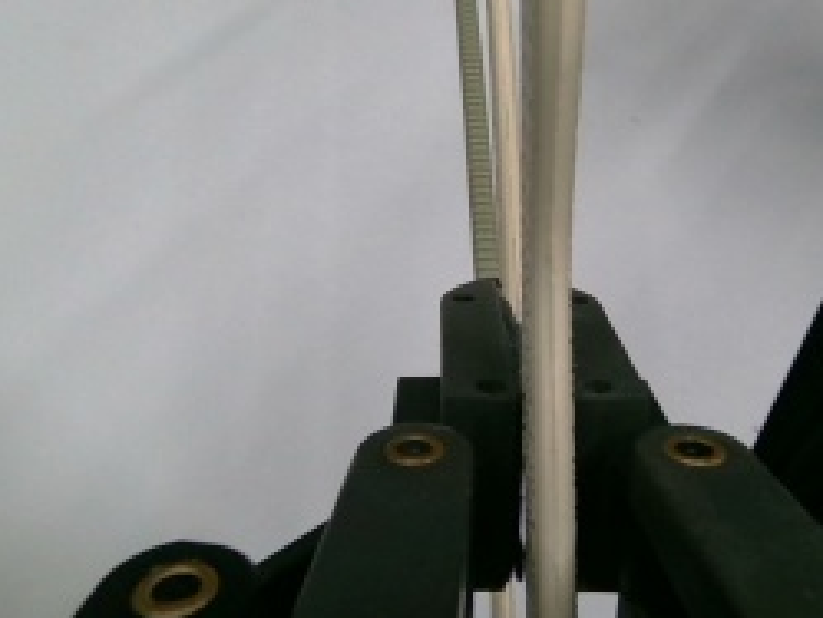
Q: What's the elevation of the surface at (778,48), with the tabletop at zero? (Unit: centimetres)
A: 0.0 centimeters.
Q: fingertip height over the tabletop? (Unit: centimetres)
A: 16.5 centimeters.
